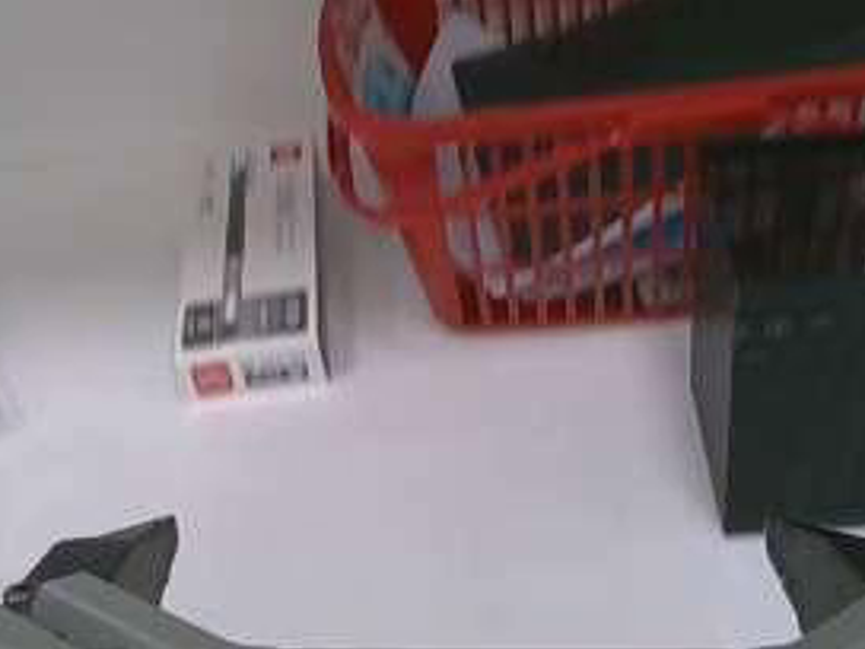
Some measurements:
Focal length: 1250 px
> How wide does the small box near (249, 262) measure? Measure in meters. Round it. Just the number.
0.06
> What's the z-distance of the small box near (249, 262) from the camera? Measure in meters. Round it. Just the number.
0.52
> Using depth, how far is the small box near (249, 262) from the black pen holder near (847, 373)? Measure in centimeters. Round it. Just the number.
25
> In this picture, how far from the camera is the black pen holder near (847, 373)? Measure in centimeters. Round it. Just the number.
36
